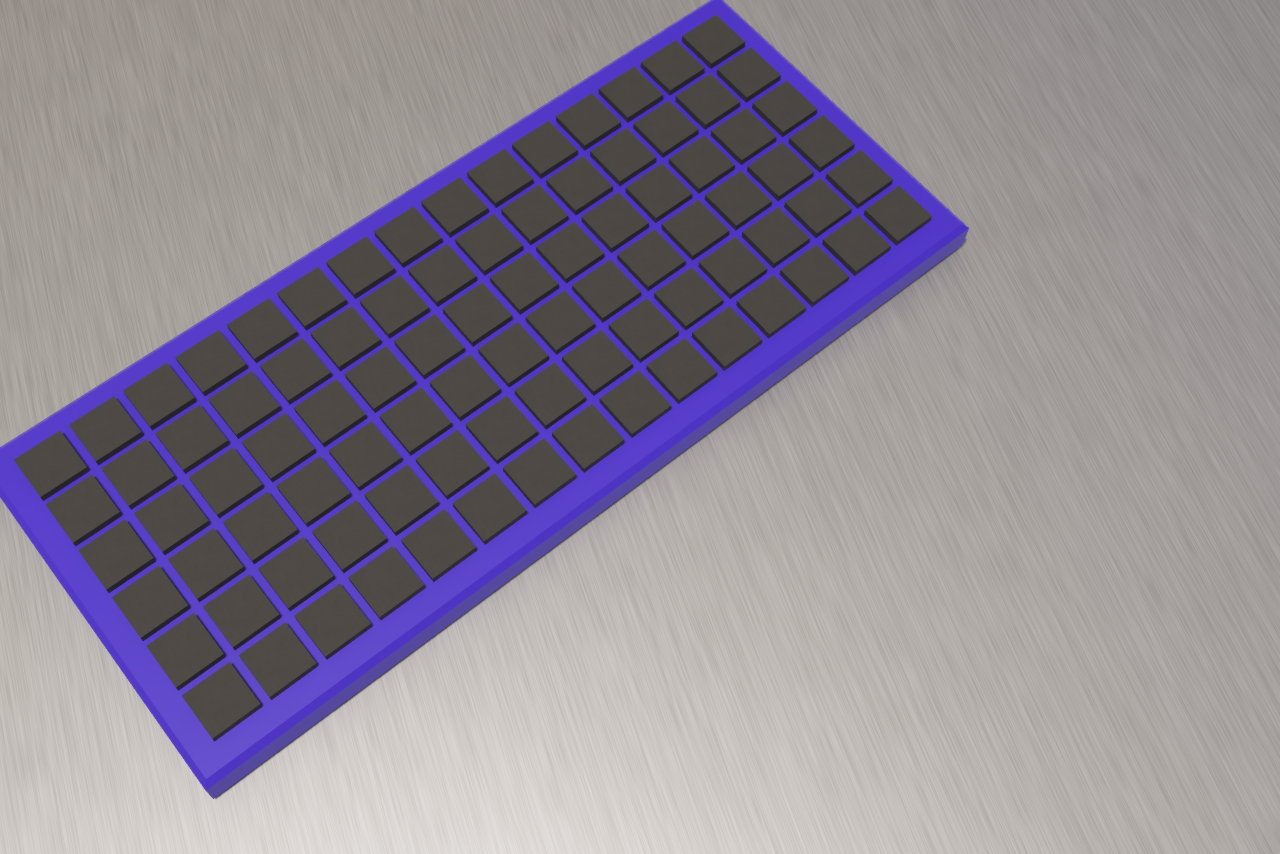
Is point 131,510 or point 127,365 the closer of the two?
point 131,510

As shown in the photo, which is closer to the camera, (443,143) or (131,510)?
(131,510)

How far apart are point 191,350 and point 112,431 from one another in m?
0.035

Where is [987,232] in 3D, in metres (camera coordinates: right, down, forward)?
(0.120, -0.067, 0.536)

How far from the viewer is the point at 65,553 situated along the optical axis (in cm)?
46.0

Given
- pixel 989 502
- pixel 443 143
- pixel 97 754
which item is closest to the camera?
pixel 97 754

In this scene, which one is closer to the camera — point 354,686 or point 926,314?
point 354,686

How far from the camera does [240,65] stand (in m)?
0.561

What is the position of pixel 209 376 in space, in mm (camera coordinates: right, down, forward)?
(-135, -16, 485)

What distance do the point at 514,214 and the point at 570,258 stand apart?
0.084 ft

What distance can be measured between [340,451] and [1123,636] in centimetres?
24.5

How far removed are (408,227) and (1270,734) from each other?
12.24 inches

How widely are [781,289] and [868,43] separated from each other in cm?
12.5

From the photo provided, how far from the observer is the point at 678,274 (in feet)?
1.670

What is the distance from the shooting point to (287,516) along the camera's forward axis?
467 millimetres

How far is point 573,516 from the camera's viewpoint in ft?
1.545

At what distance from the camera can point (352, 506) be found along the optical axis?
466mm

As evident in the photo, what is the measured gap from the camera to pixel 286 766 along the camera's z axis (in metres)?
0.447

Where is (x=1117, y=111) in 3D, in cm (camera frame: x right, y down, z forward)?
(17.3, -11.4, 56.1)

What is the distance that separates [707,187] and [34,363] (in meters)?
0.229

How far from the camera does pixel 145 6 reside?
57.2 centimetres

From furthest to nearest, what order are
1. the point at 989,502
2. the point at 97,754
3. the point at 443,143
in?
the point at 443,143 → the point at 989,502 → the point at 97,754

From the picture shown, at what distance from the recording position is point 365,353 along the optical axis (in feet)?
1.615
